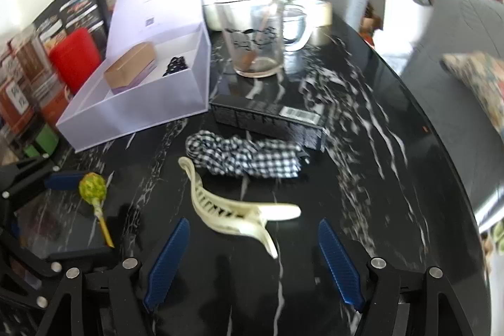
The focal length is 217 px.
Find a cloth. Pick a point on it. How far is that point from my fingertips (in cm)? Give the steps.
Where the fingertips would meet: at (255, 220), depth: about 12.9 cm
Cloth: at (244, 155), depth: about 16.6 cm
Forward = object depth - fingertip depth = 16.6 - 12.9 = 3.7 cm
Right of the fingertips: about -0.8 cm
Down from the fingertips: about -4.0 cm
Distance = sqrt(forward^2 + right^2 + down^2) = sqrt(3.7^2 + (-0.8)^2 + (-4.0)^2) = 5.5 cm
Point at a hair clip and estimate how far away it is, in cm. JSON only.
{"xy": [236, 212], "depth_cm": 14.0}
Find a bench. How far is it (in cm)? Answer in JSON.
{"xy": [364, 166], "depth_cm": 16.8}
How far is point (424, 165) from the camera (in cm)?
15.6
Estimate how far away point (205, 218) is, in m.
0.141
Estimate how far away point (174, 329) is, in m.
0.108
